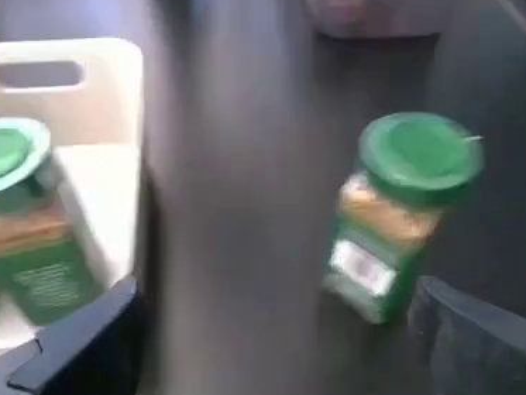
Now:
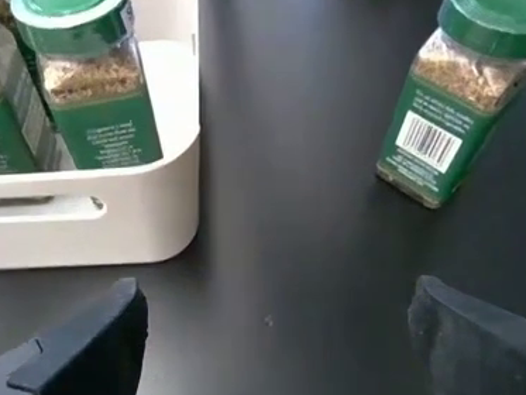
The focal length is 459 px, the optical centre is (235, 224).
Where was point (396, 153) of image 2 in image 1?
[340, 272]
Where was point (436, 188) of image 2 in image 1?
[376, 308]
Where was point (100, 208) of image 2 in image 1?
hidden
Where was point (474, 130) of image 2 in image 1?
[401, 263]
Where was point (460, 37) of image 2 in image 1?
[378, 183]
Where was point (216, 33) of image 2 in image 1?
[170, 133]
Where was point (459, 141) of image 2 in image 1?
[389, 271]
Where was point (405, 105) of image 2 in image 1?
[340, 233]
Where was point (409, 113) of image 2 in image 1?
[345, 240]
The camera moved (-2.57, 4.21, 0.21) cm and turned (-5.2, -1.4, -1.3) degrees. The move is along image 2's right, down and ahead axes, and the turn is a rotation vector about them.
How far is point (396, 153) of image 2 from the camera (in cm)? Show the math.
Same point in image 1: (340, 272)
Lens distortion: small
Corrected for the turn = (340, 272) rotated by (5.2, 1.4, 1.3) degrees = (351, 233)
Parallax in y = 233 − 153 = 80 px
Pixels from centre = 233 − 224 = 9 px
Depth = (focal length × move down − pixels from centre × move ahead) ÷ parallax = (459 × 4.21 − 9 × 0.21) ÷ 80 = (1932.39 − 1.89) ÷ 80 = 1930.5 ÷ 80 = 24.1 cm
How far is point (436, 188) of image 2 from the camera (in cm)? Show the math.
Same point in image 1: (376, 308)
Lens distortion: small
Corrected for the turn = (376, 308) rotated by (5.2, 1.4, 1.3) degrees = (385, 269)
Parallax in y = 269 − 188 = 81 px
Pixels from centre = 269 − 224 = 45 px
Depth = (focal length × move down − pixels from centre × move ahead) ÷ parallax = (459 × 4.21 − 45 × 0.21) ÷ 81 = (1932.39 − 9.45) ÷ 81 = 1922.94 ÷ 81 = 23.7 cm
